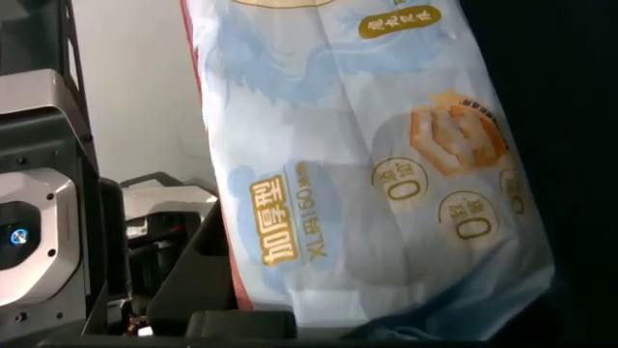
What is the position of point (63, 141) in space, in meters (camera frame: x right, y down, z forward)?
(-0.276, -0.038, 0.360)

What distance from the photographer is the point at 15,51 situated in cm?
38.5

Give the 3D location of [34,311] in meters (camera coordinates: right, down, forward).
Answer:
(-0.262, 0.130, 0.307)

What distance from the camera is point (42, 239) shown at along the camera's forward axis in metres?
0.309

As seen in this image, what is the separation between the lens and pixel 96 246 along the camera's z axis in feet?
1.131

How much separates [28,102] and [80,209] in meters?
0.133

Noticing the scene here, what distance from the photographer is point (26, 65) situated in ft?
1.245

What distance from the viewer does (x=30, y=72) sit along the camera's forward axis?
1.198 ft

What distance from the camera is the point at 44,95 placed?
1.164ft

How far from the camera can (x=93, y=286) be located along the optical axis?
324 mm

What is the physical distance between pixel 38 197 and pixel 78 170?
45 millimetres

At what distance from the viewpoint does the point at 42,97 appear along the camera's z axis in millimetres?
354

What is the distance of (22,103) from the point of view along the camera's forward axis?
0.350 meters

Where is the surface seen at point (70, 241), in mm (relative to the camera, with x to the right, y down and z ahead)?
(-237, 66, 319)

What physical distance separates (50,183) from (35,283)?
99 mm

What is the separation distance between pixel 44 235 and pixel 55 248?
1.8cm

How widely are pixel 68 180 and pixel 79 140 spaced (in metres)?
0.056
